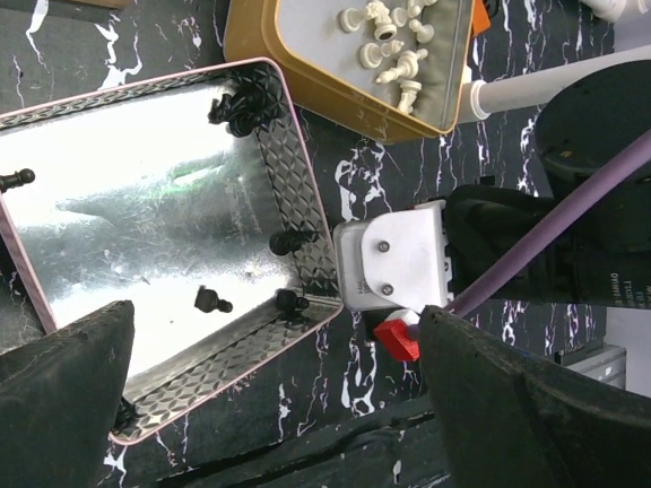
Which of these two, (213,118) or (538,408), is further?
(213,118)

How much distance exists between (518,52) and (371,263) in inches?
17.96

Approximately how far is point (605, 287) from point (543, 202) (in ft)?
0.16

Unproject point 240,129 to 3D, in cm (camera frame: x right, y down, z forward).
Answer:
(-5.7, -7.5, 32.0)

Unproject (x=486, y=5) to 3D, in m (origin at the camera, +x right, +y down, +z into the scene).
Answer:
(0.163, -0.244, 0.517)

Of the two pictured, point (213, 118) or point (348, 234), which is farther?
point (213, 118)

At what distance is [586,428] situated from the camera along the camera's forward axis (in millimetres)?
71

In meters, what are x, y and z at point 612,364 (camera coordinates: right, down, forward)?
(0.432, 0.183, 0.771)

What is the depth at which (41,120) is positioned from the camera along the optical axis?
24.7cm

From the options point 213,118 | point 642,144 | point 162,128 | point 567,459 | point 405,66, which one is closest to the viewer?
point 567,459

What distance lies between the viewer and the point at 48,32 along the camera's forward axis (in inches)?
9.91

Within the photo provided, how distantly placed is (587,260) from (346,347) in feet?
0.69

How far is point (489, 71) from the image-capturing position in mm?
531

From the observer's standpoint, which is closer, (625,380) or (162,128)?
(162,128)

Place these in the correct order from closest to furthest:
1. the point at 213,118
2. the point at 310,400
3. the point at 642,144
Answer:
the point at 642,144
the point at 213,118
the point at 310,400

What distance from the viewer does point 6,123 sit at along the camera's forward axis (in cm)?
22.6

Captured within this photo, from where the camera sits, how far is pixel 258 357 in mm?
299

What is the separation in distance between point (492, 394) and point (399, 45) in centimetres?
37.5

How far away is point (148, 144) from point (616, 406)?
273 mm

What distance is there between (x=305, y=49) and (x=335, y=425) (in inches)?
11.70

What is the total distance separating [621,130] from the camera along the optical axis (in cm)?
18.7

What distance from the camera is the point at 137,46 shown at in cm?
28.4

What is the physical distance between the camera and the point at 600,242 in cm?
21.9
